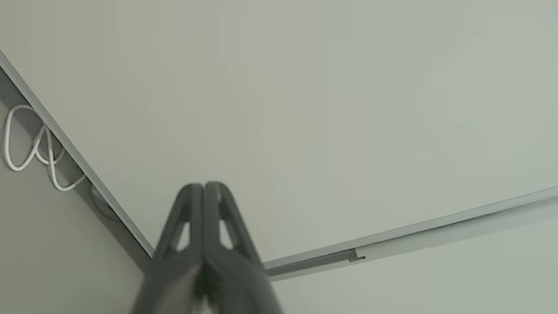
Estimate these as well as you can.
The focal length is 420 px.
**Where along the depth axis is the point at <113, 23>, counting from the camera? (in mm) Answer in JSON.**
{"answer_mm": 624}

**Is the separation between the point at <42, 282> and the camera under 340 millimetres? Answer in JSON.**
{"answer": false}

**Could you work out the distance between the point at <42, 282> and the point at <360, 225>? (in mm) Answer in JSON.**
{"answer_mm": 623}

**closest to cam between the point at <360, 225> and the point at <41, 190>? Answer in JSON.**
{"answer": "point at <41, 190>"}

